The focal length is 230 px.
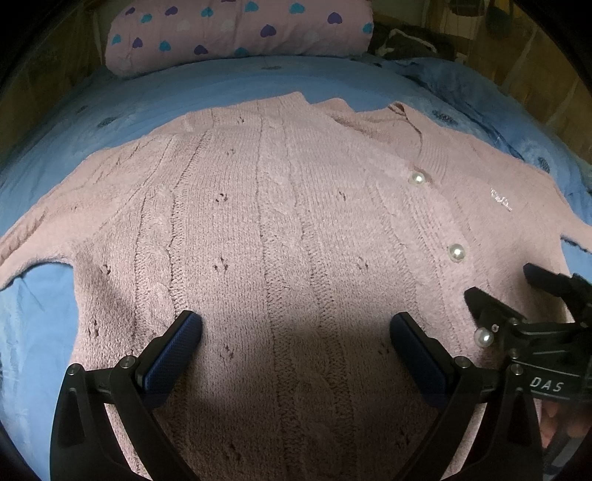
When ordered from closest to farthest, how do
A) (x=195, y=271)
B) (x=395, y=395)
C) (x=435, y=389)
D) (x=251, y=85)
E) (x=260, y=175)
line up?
1. (x=435, y=389)
2. (x=395, y=395)
3. (x=195, y=271)
4. (x=260, y=175)
5. (x=251, y=85)

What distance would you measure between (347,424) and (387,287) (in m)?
0.073

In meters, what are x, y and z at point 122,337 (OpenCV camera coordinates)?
(-0.089, 0.046, 0.086)

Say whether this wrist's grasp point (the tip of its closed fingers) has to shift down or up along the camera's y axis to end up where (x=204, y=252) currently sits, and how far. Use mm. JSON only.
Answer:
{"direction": "up", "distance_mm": 33}

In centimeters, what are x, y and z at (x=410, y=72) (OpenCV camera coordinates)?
(33.9, -51.8, 45.7)

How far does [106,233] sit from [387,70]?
770 mm

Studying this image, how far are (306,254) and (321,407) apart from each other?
0.077 metres

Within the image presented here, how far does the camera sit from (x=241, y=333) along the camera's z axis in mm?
99

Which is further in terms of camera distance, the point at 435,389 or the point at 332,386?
the point at 332,386

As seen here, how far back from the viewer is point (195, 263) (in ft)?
0.376

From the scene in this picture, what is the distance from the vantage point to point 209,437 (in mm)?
70

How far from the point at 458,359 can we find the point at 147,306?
14.2 cm

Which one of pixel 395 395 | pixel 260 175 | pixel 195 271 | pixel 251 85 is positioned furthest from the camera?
pixel 251 85

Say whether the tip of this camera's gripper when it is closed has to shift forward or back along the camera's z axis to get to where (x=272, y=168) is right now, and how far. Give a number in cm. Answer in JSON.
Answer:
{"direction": "forward", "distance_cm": 2.3}

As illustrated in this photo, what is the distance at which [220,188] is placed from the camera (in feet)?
0.468

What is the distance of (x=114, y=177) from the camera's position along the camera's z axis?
14.3cm

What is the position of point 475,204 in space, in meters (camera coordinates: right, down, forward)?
(0.159, -0.040, 0.153)

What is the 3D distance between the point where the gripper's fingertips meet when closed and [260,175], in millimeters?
91

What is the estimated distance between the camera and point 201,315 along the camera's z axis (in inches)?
3.99

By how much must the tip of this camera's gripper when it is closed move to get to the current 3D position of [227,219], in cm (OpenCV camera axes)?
(-4.0, -5.2, 0.0)

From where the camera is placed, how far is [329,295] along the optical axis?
0.111 meters

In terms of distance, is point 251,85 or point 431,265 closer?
point 431,265

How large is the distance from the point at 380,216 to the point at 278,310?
0.086m

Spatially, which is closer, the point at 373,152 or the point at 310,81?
the point at 373,152

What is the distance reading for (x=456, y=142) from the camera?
211 mm

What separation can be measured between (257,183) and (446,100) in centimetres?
54.9

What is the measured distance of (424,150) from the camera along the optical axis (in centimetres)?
19.3
